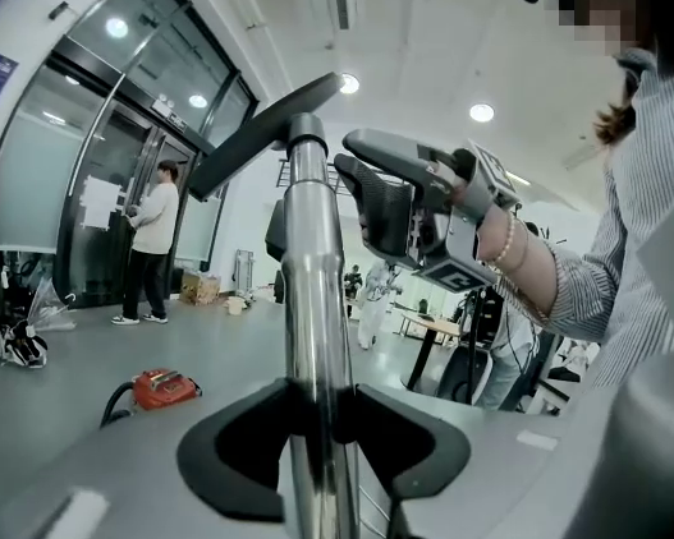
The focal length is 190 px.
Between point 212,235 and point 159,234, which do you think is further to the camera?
point 212,235

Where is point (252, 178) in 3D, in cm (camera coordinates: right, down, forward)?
(-181.4, -205.0, 384.8)

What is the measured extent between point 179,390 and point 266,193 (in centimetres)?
487.5

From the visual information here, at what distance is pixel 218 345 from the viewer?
68.08 inches

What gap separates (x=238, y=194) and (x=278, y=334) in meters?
2.896

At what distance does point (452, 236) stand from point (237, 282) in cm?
448.1

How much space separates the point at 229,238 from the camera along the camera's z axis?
11.779 ft

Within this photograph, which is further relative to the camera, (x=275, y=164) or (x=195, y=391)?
(x=275, y=164)

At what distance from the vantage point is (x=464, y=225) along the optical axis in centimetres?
15.6

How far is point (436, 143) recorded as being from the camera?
406.5 cm

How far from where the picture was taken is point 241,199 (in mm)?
3673

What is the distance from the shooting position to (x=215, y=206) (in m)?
3.367

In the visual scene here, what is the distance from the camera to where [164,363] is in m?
1.105

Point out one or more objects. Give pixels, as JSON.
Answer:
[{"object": "nozzle", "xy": [264, 130]}, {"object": "wand", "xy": [315, 386]}]

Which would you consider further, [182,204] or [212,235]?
[212,235]

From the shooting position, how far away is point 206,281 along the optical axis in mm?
2889

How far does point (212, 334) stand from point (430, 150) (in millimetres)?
2519

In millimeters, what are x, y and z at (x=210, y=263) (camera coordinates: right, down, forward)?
(-2571, -157, 3477)
